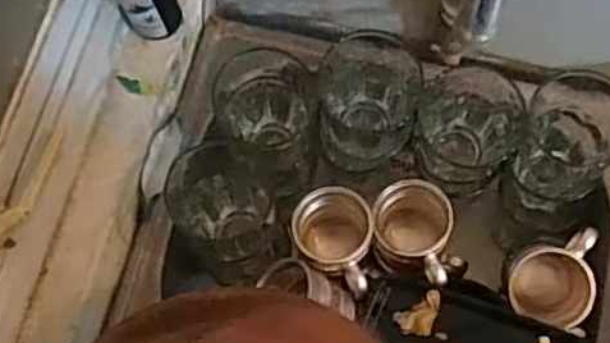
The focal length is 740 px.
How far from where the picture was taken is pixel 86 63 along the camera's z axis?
70.4cm

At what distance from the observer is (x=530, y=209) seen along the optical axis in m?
0.752

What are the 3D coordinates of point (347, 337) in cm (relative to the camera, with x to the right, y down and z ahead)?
(2.2, 8.8, 38.5)

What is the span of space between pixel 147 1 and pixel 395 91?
23.7 cm

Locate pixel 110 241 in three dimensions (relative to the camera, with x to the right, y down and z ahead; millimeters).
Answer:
(-178, 65, 683)

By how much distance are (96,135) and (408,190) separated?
0.298m

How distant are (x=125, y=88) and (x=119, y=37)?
0.051 meters

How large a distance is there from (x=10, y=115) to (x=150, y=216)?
0.529 ft

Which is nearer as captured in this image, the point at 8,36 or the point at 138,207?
the point at 8,36

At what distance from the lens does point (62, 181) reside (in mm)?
683

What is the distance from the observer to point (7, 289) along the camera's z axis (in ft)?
2.102

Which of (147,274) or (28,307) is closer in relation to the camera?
(28,307)

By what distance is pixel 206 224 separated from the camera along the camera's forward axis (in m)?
0.700

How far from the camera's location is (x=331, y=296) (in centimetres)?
68.0

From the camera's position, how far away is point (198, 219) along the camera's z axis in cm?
69.7

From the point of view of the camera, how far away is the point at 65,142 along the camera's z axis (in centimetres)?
68.5

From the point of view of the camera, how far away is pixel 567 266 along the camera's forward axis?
0.728 m

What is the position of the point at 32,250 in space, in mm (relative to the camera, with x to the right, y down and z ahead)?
(-240, 71, 660)

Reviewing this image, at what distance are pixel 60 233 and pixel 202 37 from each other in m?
0.259

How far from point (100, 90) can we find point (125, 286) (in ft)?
0.614

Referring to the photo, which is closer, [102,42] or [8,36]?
[8,36]
